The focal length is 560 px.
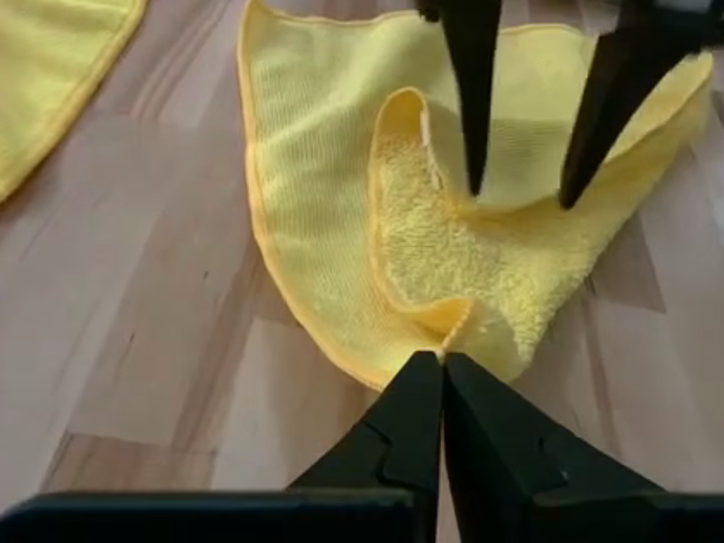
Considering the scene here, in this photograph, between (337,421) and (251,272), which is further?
(251,272)

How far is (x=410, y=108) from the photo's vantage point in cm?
26.3

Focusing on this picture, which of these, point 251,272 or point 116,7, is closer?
point 251,272

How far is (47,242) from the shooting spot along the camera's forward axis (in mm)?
202

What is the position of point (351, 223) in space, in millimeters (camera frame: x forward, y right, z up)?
(229, -4, 19)

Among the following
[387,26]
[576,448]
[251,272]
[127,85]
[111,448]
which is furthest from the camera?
[387,26]

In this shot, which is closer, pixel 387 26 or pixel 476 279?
pixel 476 279

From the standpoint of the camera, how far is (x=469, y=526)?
0.080 meters

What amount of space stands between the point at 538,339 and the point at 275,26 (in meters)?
0.210

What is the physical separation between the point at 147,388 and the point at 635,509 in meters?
0.165

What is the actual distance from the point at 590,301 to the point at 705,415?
0.063 meters

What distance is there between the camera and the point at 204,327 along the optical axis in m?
0.193

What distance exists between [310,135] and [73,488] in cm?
16.0

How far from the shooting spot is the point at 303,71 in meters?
0.280

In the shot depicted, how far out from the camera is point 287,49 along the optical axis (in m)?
0.290

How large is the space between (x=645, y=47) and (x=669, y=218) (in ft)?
0.404

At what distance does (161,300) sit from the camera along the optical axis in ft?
0.646

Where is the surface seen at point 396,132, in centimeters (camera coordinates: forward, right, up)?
(26.1, 1.6, 6.4)

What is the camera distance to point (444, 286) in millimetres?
216

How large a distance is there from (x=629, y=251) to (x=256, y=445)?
194mm

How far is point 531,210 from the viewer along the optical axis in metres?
0.250

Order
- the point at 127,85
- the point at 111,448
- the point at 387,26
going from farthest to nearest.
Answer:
the point at 387,26, the point at 127,85, the point at 111,448

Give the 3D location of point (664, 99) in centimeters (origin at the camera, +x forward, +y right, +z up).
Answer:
(31.3, 17.5, 9.9)
